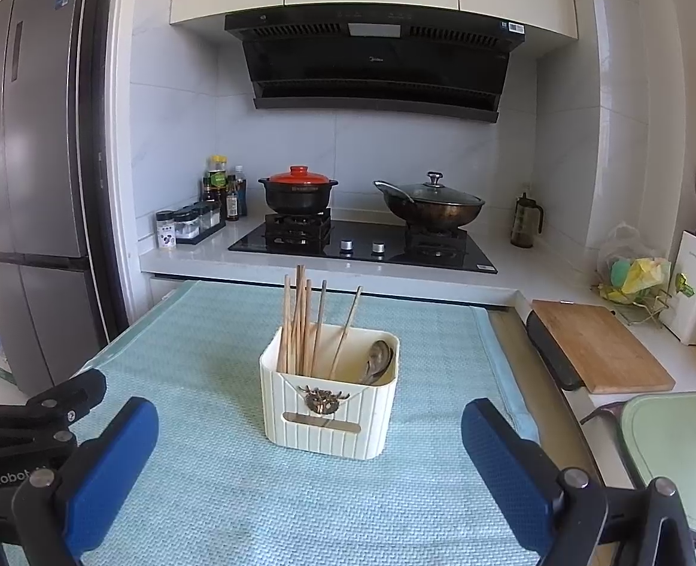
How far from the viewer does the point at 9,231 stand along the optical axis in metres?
0.908

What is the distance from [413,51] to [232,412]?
1.132 metres

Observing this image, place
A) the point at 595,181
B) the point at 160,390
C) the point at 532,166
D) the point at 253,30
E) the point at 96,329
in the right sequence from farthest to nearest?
1. the point at 532,166
2. the point at 96,329
3. the point at 253,30
4. the point at 595,181
5. the point at 160,390

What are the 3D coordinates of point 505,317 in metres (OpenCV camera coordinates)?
(0.388, 0.081, 0.841)

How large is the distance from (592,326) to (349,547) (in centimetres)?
62.3

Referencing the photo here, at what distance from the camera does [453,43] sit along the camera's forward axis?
0.953 metres

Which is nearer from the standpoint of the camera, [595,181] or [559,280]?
[595,181]

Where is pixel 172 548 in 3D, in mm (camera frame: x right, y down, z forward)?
(-177, 282, 280)

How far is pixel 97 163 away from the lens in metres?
0.766

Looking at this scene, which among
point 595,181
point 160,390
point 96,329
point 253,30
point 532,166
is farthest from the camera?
point 532,166

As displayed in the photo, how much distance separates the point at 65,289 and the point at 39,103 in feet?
2.048

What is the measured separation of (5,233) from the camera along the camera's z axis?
3.006ft

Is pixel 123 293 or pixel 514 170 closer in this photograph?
pixel 123 293

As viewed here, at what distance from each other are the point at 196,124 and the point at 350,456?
1213mm

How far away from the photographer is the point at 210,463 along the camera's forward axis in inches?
15.98

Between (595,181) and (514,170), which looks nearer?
(595,181)

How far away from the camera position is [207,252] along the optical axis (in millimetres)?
983

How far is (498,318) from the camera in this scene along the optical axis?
830 mm

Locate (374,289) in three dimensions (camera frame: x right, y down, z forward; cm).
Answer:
(6.5, 1.6, 89.4)

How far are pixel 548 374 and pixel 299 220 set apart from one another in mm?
827

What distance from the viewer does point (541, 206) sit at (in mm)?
1179

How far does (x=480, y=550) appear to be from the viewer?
30.7 cm

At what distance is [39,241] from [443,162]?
1.473 meters
